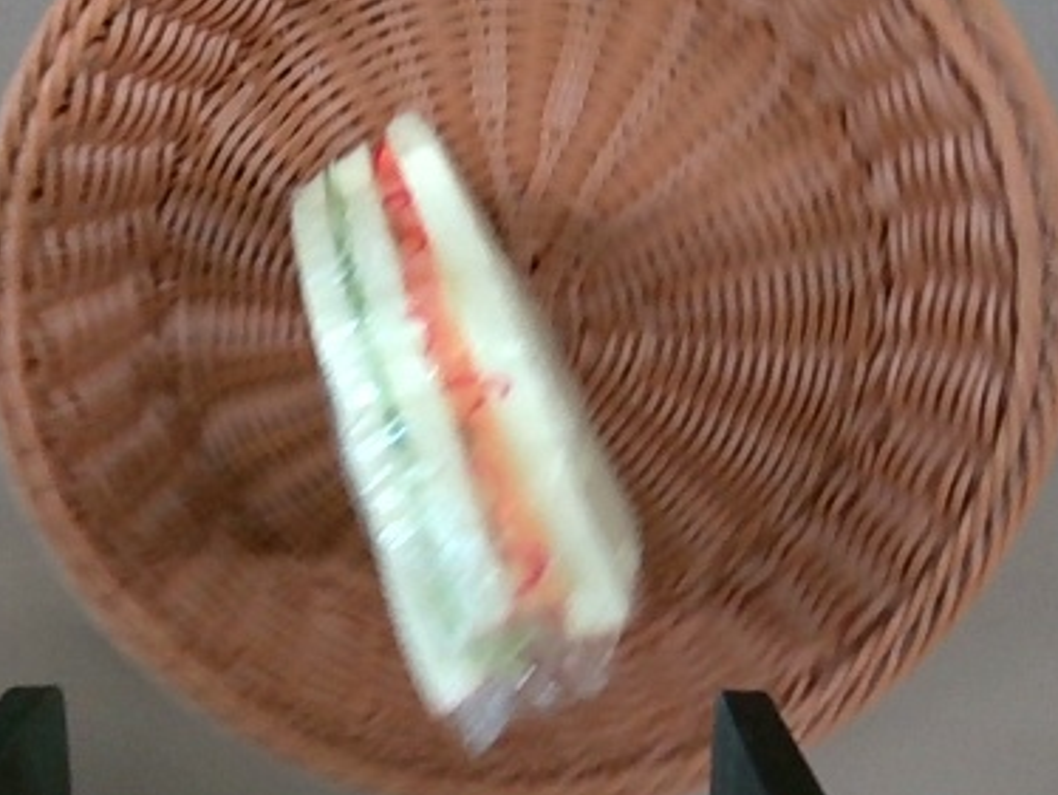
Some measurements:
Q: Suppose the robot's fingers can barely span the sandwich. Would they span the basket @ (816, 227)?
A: No
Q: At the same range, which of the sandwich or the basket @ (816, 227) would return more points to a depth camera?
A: The basket
